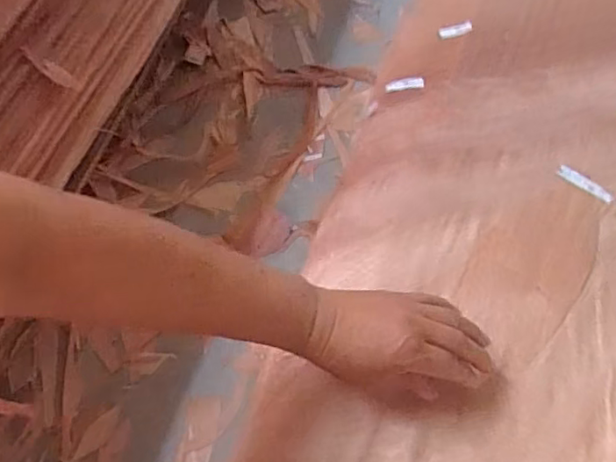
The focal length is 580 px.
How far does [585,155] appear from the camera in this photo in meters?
0.575

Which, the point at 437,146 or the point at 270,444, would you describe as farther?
the point at 437,146

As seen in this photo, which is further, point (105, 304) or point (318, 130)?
point (318, 130)

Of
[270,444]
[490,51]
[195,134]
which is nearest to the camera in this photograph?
[270,444]

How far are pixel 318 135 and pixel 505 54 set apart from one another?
101.9cm

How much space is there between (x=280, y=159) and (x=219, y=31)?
511 millimetres

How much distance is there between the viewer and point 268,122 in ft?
5.515

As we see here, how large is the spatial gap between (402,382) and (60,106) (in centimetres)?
91.8

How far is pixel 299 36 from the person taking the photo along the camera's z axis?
1921 millimetres

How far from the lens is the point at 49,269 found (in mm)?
318

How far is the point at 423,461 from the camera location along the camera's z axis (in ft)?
1.425

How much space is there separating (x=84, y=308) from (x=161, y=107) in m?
1.396

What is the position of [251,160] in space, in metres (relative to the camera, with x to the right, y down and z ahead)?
(-0.156, -0.195, 1.612)

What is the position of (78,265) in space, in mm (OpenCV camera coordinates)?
(-128, 19, 324)

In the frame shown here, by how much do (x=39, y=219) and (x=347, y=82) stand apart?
1.542 m

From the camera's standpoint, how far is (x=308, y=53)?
194.5cm

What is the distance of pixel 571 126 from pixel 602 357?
0.805ft

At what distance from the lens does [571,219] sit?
0.538 m

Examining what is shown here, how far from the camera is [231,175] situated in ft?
5.183

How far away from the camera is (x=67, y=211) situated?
1.041 ft

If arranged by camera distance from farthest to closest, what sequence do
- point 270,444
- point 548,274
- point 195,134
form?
point 195,134 > point 548,274 > point 270,444

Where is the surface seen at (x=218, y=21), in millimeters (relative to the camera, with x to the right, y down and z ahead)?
(-282, -656, 1828)

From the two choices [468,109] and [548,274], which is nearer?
[548,274]
